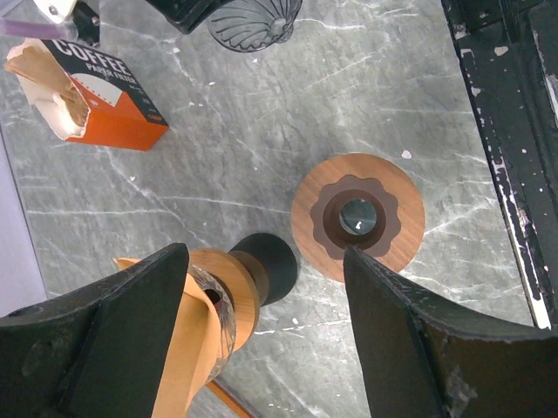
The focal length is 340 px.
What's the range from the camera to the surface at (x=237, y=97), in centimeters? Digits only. 43.8
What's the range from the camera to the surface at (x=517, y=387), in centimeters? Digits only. 5.0
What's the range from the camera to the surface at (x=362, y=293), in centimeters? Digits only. 13.1
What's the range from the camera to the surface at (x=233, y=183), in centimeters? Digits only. 45.2
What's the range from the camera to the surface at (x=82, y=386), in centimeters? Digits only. 7.4
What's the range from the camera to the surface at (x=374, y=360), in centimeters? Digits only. 11.4
